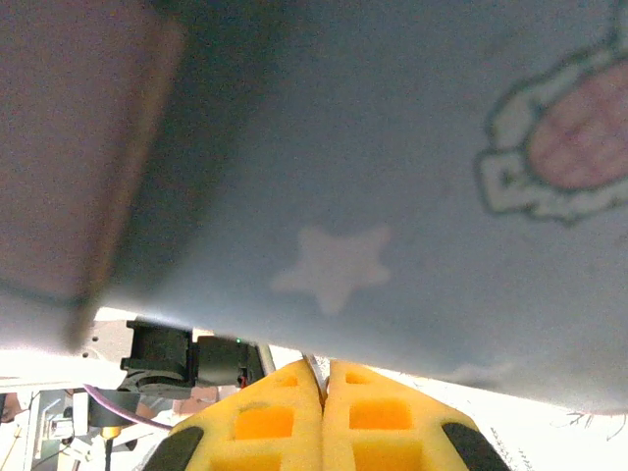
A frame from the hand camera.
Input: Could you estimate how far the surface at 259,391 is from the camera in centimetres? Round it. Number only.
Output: 8
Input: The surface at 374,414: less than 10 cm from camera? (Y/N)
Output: Y
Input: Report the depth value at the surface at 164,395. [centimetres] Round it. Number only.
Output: 43
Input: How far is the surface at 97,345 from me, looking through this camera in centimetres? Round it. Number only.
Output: 40
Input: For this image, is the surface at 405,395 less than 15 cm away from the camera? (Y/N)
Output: Y
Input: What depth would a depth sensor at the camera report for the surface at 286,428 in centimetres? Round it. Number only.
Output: 7
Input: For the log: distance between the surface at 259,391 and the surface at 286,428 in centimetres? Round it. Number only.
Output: 1
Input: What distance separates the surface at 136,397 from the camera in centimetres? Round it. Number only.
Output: 44
